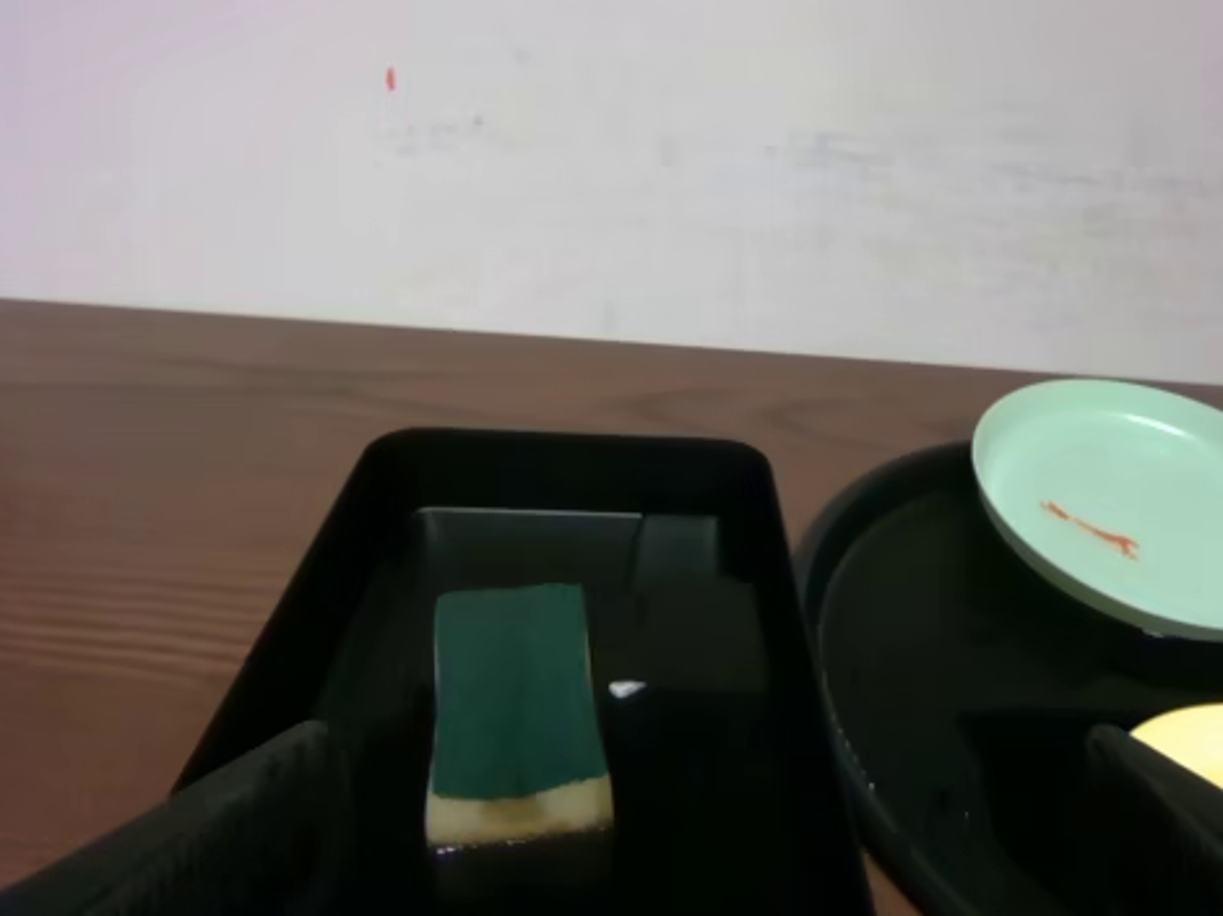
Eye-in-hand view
Determine the physical width of the green sponge. (in millimetres) A rough figure will do. Answer in a sentence. Answer: The green sponge is roughly 50 mm across.
Which sits further from the lens, the plate near (1156, 506) or the round tray near (977, 667)? Answer in a sentence. Answer: Between the round tray near (977, 667) and the plate near (1156, 506), the greater distance from the camera belongs to the plate.
Which of these is closer to the viewer: the green sponge or the rectangular black tray near (474, 508)? Answer in a sentence. Answer: Of the green sponge and the rectangular black tray near (474, 508), the shallower in depth is the green sponge.
